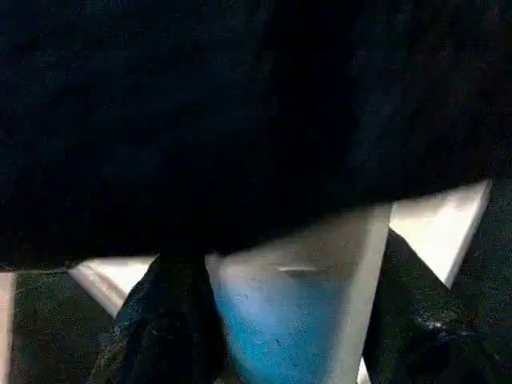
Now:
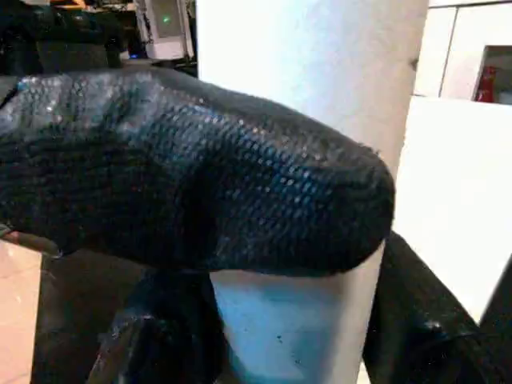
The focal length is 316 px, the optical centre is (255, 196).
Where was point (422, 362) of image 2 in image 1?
on the gripper
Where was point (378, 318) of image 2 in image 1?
on the gripper
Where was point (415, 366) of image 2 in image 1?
on the gripper
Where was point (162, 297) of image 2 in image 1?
on the gripper
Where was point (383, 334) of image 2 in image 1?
on the gripper
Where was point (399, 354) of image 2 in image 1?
on the gripper
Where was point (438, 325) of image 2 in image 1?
on the gripper
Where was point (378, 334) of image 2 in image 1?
on the gripper
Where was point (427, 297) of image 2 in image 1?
on the gripper
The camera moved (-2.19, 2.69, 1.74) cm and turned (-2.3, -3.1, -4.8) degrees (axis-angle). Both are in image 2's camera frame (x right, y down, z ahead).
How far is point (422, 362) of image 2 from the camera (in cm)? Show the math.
In image 1: it moves with the camera, so can't triangulate
Estimated depth ~ 6.3 cm
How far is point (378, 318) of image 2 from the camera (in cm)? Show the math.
In image 1: it moves with the camera, so can't triangulate
Estimated depth ~ 7.3 cm
